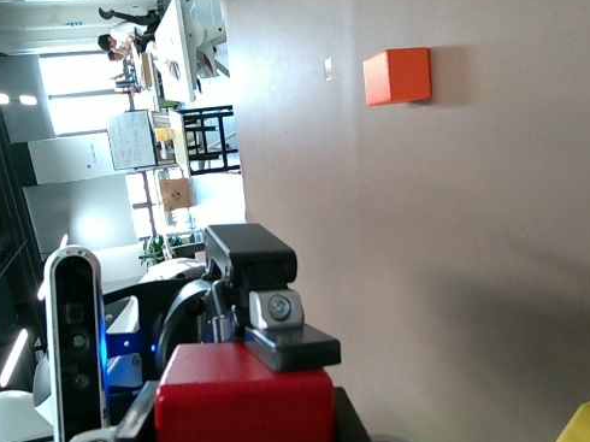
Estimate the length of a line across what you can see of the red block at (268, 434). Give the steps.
Physical span ≈ 5.0 cm
Endpoints: (157, 434), (332, 434)
Span in the image = 332 − 157 = 175 px
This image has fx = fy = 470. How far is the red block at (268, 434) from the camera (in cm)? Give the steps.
Distance = focal length × physical span ÷ span in the image = 470 × 5.0 ÷ 175 = 13.4 cm
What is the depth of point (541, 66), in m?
0.333
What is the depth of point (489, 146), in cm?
39.6
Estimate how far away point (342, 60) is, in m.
0.626
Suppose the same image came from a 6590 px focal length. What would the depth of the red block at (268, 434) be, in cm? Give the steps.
Distance = focal length × physical span ÷ span in the image = 6590 × 5.0 ÷ 175 = 188.3 cm
